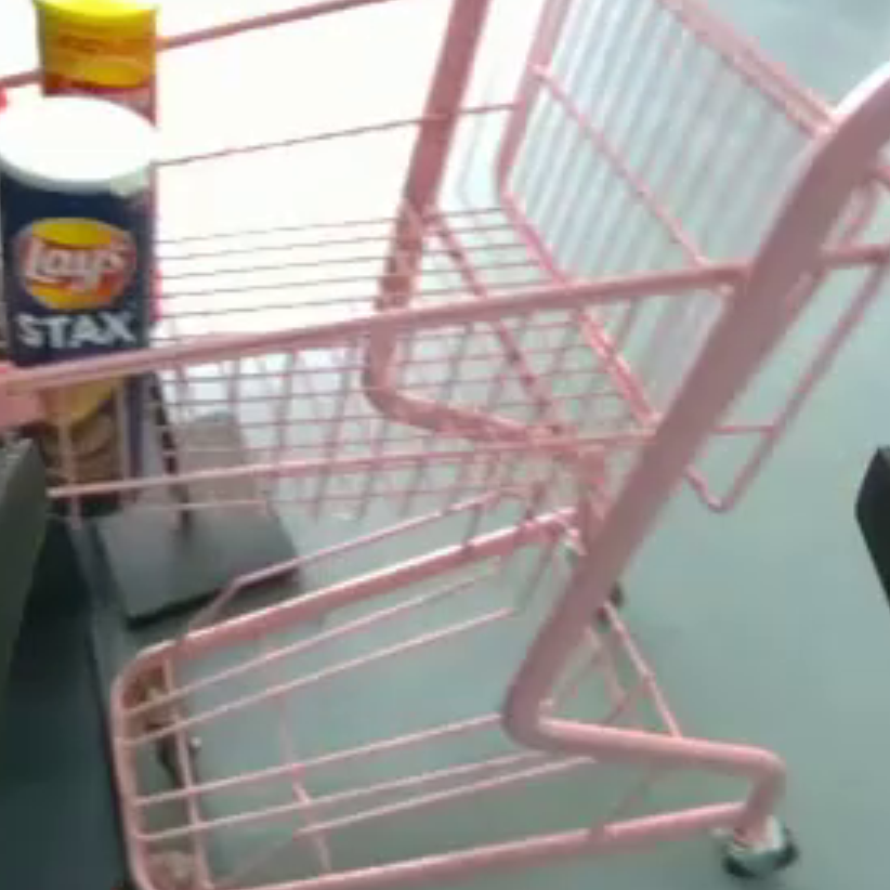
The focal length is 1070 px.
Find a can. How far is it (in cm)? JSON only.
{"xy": [92, 17], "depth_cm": 53.1}
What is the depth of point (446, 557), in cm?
125.5
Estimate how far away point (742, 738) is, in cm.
120.4
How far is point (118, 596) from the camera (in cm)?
126.3
